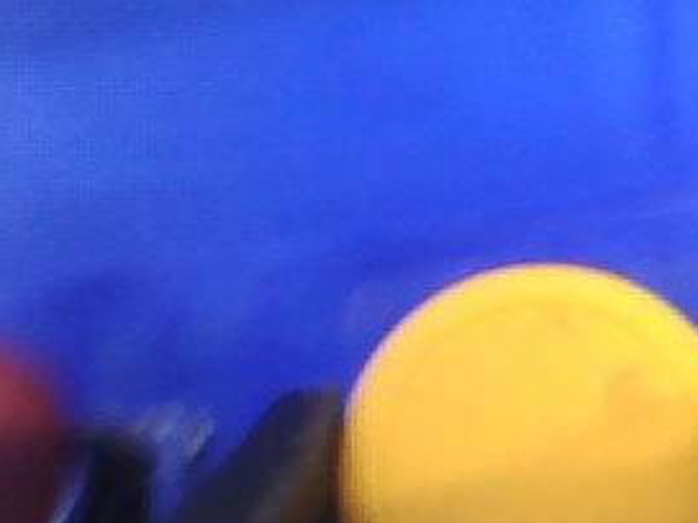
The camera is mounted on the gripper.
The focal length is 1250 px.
Please tell me the depth of the spot at pixel 368,42 as seen from the camera. About 186mm.
Next: the spot at pixel 493,352 or the spot at pixel 39,293, which is closer to the camera? The spot at pixel 493,352.
How far do you reckon the spot at pixel 493,352 is from the spot at pixel 273,293? About 158mm.
Pick the nearer of the spot at pixel 293,73 and the spot at pixel 198,337. The spot at pixel 293,73.
Which sits in front relative to the camera, the spot at pixel 368,106 or the spot at pixel 273,293? The spot at pixel 368,106.
From the spot at pixel 293,73, how far is the spot at pixel 39,293? About 94mm.
